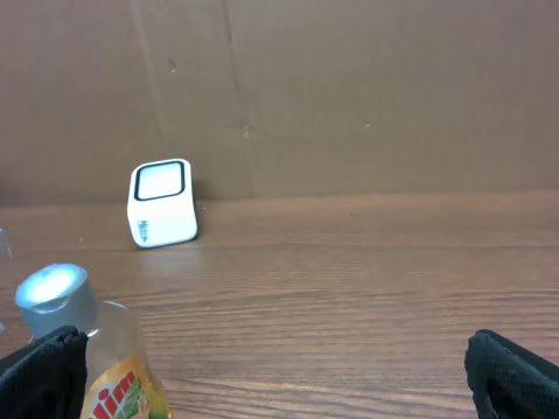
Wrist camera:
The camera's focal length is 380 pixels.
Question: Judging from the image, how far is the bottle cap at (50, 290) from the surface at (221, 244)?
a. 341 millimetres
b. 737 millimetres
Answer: a

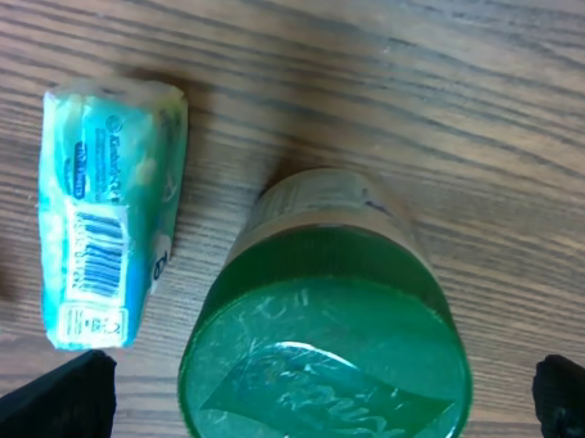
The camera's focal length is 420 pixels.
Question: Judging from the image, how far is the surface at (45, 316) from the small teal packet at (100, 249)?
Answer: 27 millimetres

